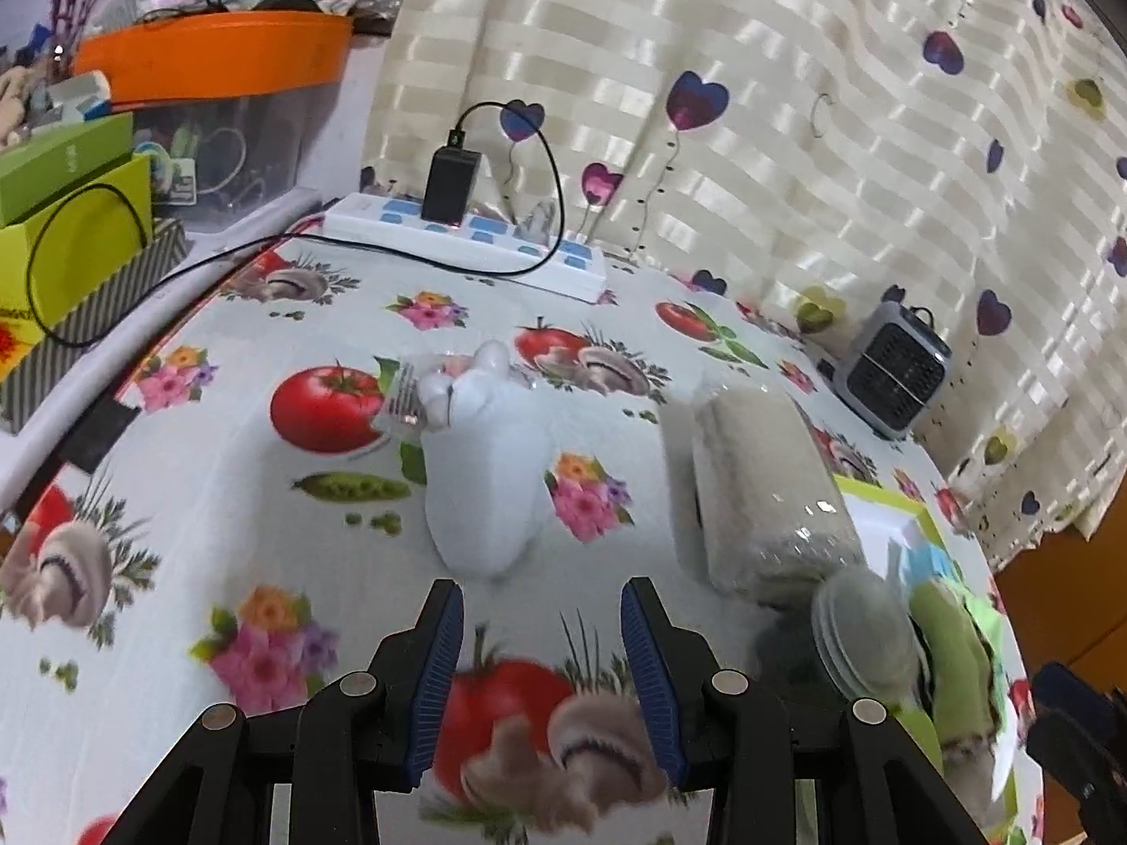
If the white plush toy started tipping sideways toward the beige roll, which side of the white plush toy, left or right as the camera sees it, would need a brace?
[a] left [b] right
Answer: b
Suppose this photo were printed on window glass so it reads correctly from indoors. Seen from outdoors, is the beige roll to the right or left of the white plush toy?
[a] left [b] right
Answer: a
